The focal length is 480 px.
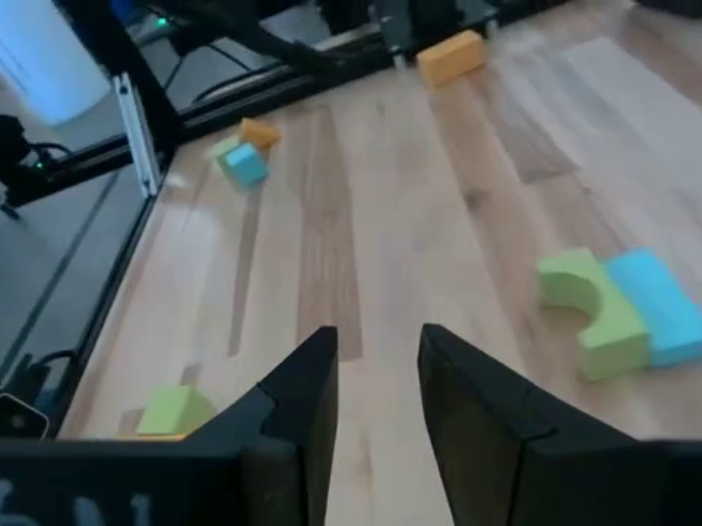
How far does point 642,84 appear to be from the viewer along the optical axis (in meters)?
0.39

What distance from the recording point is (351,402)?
0.899 ft

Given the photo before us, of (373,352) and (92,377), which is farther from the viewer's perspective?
(92,377)

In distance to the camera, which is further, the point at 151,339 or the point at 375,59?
the point at 375,59

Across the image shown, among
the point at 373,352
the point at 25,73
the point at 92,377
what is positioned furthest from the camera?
the point at 25,73

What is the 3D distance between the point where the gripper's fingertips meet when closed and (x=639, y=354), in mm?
175

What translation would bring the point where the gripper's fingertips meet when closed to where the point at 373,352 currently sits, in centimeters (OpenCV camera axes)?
(0.7, 3.6, 18.4)

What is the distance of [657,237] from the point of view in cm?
28.5

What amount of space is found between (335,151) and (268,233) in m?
0.12

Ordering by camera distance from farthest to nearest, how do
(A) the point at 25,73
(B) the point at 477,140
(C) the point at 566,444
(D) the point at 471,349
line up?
1. (A) the point at 25,73
2. (B) the point at 477,140
3. (D) the point at 471,349
4. (C) the point at 566,444

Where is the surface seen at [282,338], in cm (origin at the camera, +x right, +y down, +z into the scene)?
(-4.7, 5.2, 32.6)

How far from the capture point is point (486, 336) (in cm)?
27.6

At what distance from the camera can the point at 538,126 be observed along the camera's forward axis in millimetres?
396

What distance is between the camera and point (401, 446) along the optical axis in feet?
0.81

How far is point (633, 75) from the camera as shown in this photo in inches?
15.83

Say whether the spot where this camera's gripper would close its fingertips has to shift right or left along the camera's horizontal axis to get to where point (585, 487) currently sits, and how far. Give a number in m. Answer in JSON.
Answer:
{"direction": "right", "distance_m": 0.016}

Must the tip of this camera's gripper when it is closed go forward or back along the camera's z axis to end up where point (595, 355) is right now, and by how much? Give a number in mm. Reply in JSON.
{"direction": "forward", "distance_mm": 115}

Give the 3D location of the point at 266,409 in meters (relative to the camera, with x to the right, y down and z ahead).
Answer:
(-0.012, 0.021, 0.067)

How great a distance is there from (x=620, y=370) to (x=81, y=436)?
339 mm

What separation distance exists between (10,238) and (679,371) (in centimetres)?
336.8

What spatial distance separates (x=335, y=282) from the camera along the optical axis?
0.35m

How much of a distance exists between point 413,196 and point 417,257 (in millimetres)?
71

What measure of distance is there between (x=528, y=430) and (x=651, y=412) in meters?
0.20

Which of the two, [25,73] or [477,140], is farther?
[25,73]

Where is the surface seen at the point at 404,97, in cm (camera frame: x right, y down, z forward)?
(5.7, -17.7, 51.2)

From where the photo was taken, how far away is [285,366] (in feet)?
0.27

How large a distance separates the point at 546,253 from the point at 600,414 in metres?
0.11
